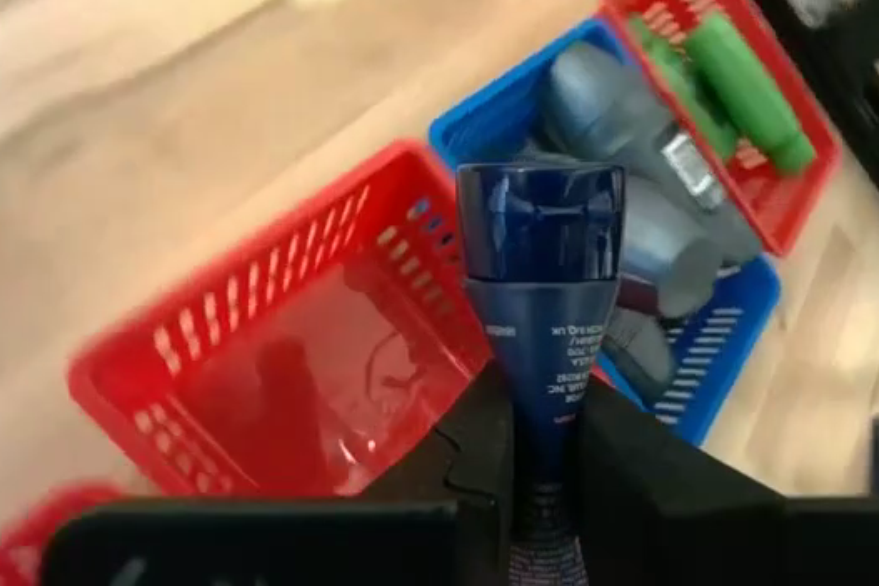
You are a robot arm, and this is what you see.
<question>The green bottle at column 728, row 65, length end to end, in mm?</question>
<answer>100 millimeters</answer>
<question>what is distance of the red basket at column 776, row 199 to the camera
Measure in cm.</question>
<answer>29.6 centimeters</answer>
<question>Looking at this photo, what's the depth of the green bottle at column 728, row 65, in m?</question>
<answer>0.285 meters</answer>
